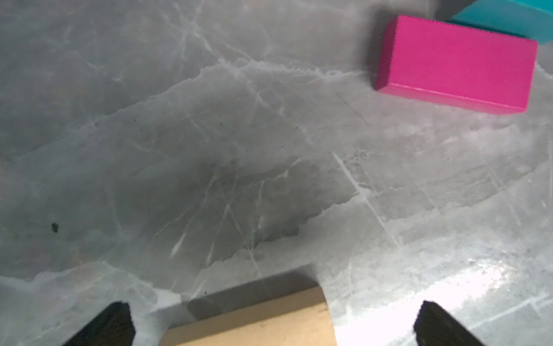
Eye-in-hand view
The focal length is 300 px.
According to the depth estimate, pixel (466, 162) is 14cm from the camera.
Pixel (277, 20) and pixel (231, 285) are 12cm apart.
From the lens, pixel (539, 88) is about 13cm away.
